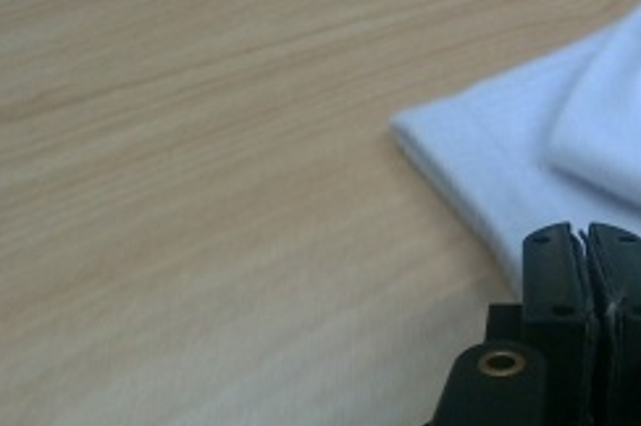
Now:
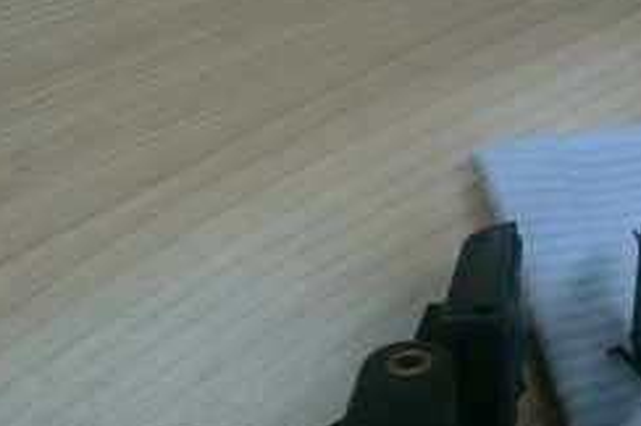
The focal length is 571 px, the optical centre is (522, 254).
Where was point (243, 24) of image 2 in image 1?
[265, 224]
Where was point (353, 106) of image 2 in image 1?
[375, 323]
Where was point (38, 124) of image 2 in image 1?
[51, 349]
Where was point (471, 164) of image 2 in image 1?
moved
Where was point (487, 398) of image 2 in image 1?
on the gripper
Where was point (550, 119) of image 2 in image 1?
hidden
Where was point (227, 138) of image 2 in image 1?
[242, 364]
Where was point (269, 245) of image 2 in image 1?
out of view
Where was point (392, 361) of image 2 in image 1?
on the gripper
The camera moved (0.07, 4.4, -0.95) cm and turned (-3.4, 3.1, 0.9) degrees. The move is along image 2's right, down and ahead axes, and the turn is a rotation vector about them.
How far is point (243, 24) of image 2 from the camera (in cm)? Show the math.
In image 1: (265, 224)
Lens distortion: small
Corrected for the turn = (265, 224) rotated by (3.4, -3.1, -0.9) degrees = (225, 193)
Parallax in y = 193 - 24 = 169 px
Pixels from centre = 193 - 254 = -61 px
Depth = (focal length · move down - pixels from centre · move ahead) / parallax = (571 · 4.4 - (-61) · (-0.95)) / 169 = (2512.4 - 57.95) / 169 = 2454.45 / 169 = 14.5 cm
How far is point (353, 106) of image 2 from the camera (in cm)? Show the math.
In image 1: (375, 323)
Lens distortion: small
Corrected for the turn = (375, 323) rotated by (3.4, -3.1, -0.9) degrees = (343, 292)
Parallax in y = 292 - 106 = 186 px
Pixels from centre = 292 - 254 = 38 px
Depth = (focal length · move down - pixels from centre · move ahead) / parallax = (571 · 4.4 - 38 · (-0.95)) / 186 = (2512.4 - (-36.1)) / 186 = 2548.5 / 186 = 13.7 cm
